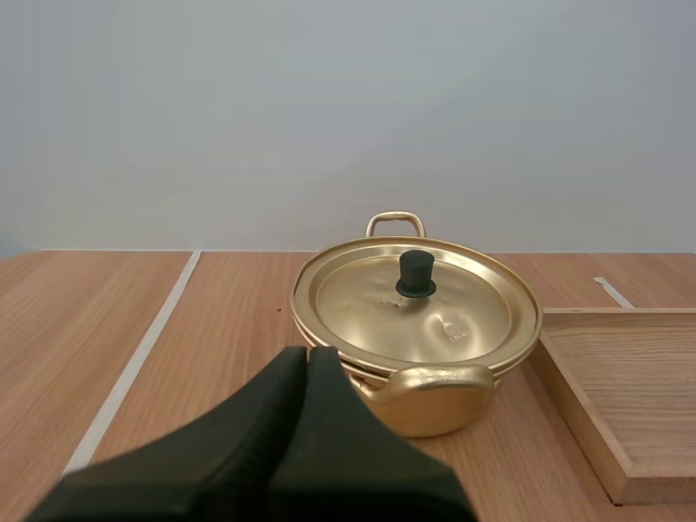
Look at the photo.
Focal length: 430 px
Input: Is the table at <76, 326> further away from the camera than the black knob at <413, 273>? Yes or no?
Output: yes
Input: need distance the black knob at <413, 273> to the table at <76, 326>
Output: 29.2 centimetres
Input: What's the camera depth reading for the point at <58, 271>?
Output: 43.8 centimetres
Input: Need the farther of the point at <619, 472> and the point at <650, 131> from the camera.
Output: the point at <650, 131>
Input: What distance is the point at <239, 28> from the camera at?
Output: 37.8 centimetres
